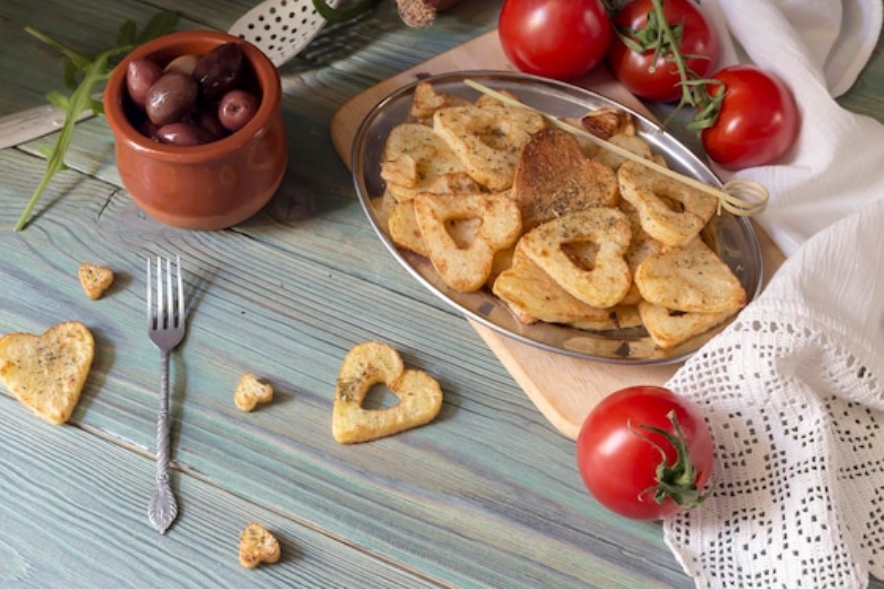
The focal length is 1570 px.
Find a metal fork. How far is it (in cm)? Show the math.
Pixel: (166, 340)
Opposite edges: (163, 533), (166, 259)
Apparent size = √((166 - 163)² + (533 - 259)²) = 274 px
Actual size ≈ 14.1 cm
Depth = focal length · actual size / apparent size = 1570 · 14.1 / 274 = 80.8 cm
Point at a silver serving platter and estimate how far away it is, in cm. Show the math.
Pixel: (490, 304)
Opposite edges: (361, 125), (752, 298)
Apparent size = √((752 - 361)² + (298 - 125)²) = 428 px
Actual size ≈ 23.2 cm
Depth = focal length · actual size / apparent size = 1570 · 23.2 / 428 = 85.1 cm
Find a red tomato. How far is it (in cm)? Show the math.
Pixel: (645, 452)
Opposite edges: (583, 422), (705, 482)
Apparent size = √((705 - 583)² + (482 - 422)²) = 136 px
Actual size ≈ 6.2 cm
Depth = focal length · actual size / apparent size = 1570 · 6.2 / 136 = 71.6 cm
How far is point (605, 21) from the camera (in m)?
0.910
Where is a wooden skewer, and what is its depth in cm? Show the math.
Pixel: (725, 194)
Opposite edges: (464, 81), (763, 210)
Apparent size = √((763 - 464)² + (210 - 81)²) = 326 px
Actual size ≈ 17.6 cm
Depth = focal length · actual size / apparent size = 1570 · 17.6 / 326 = 84.8 cm
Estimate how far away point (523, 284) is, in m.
0.798
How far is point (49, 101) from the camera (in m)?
0.902
